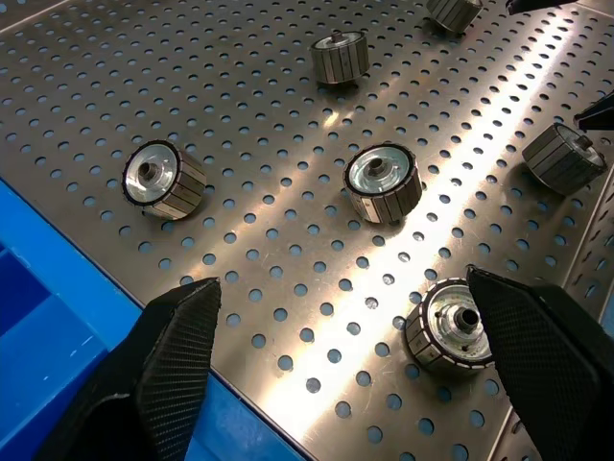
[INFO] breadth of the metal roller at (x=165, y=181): 5.1 centimeters.
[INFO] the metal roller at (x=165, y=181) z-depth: 21.8 centimeters.
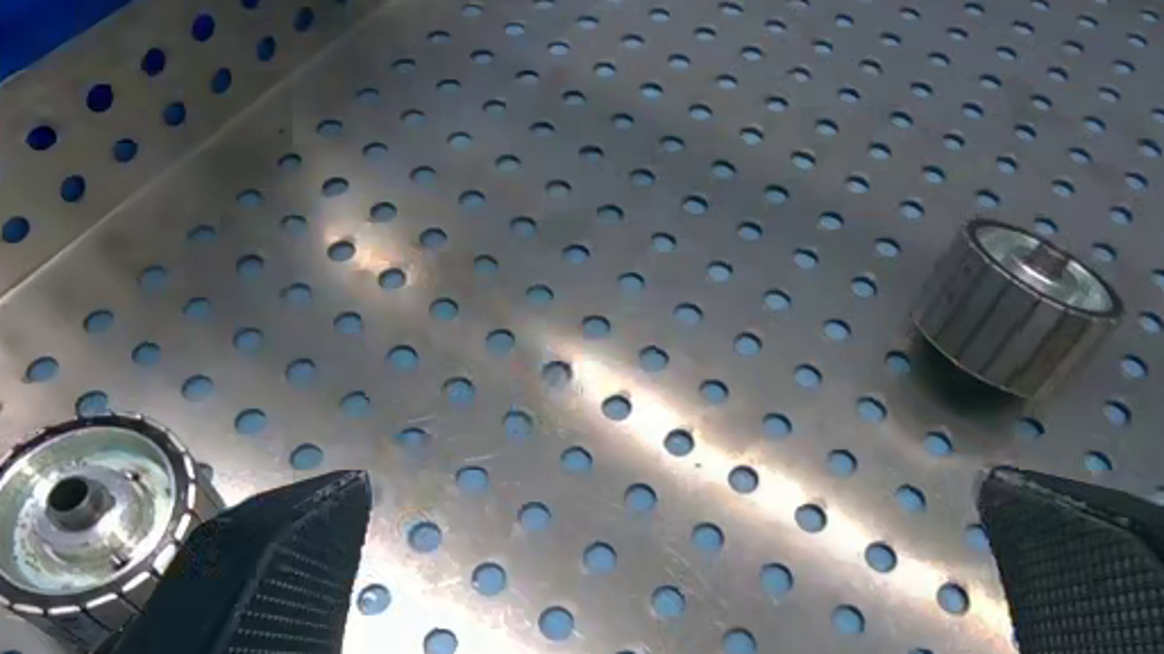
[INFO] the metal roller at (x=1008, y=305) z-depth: 19.3 centimeters.
